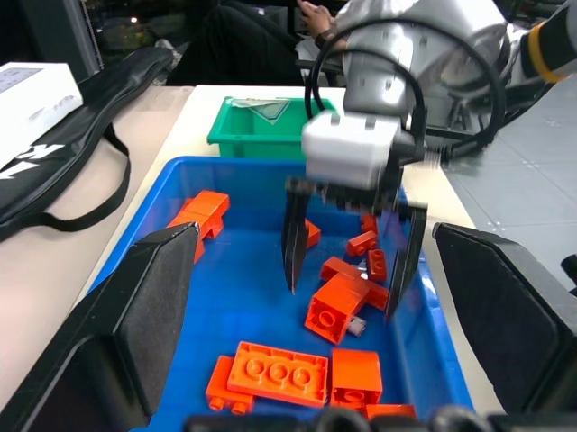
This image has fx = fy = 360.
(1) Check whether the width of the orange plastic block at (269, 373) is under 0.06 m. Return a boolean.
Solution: True
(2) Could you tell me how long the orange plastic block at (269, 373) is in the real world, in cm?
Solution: 5.9 cm.
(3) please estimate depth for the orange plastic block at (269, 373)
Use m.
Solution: 0.218 m.
